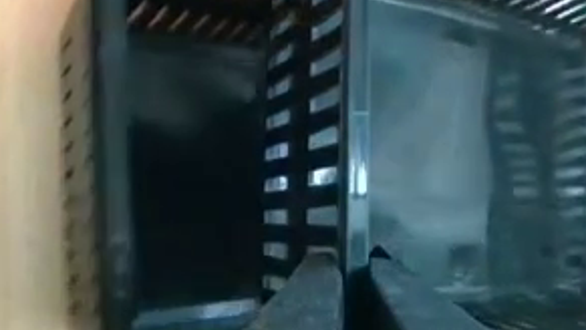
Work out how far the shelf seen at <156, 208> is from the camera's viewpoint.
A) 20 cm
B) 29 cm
A
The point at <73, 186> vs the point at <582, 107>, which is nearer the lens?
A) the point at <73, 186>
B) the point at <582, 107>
A
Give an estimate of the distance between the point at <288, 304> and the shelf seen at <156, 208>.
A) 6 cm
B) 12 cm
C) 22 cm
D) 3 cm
B
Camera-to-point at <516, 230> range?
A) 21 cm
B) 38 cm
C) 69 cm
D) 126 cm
A
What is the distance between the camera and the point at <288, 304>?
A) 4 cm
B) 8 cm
B
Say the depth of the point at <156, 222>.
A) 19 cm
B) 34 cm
A
